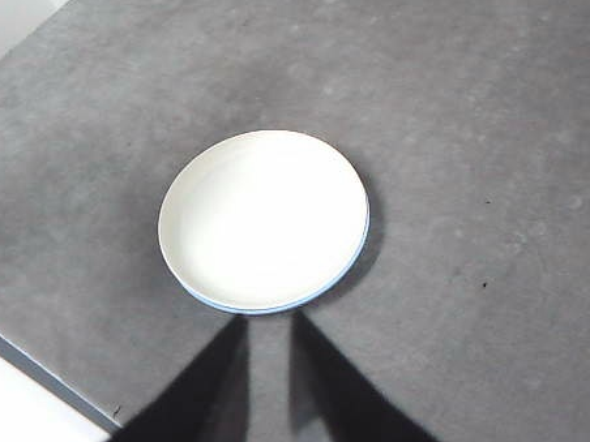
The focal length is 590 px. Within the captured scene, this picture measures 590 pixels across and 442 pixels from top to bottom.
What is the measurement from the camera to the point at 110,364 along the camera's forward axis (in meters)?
0.536

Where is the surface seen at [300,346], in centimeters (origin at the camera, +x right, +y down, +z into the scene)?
(0.1, 2.2, 10.6)

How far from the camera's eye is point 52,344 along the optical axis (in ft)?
1.826

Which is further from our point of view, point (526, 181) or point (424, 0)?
point (424, 0)

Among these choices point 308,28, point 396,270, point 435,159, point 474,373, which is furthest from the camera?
point 308,28

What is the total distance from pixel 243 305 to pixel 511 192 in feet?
0.879

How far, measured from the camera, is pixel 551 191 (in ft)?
1.803

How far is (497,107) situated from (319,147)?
190 mm

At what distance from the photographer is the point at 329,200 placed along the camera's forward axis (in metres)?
0.576

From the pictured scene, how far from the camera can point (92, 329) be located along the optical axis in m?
0.560

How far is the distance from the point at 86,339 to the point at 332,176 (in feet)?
0.926

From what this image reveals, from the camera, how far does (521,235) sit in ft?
1.738

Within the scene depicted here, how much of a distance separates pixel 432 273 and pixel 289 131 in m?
0.215

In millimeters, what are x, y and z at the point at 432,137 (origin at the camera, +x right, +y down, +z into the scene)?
(142, -87, 612)

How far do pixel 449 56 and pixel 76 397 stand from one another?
20.80 inches

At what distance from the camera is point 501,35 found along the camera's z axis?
2.220ft

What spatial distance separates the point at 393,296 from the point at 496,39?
1.136ft

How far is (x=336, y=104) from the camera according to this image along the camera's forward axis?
0.667 m

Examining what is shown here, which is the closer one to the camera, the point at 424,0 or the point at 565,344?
the point at 565,344

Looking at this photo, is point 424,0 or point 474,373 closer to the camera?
point 474,373

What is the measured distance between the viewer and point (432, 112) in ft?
2.073

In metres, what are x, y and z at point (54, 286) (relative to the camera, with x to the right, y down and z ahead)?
(-0.245, 0.067, 0.595)

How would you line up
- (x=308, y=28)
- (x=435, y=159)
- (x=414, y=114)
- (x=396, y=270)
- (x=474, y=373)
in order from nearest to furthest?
(x=474, y=373) → (x=396, y=270) → (x=435, y=159) → (x=414, y=114) → (x=308, y=28)
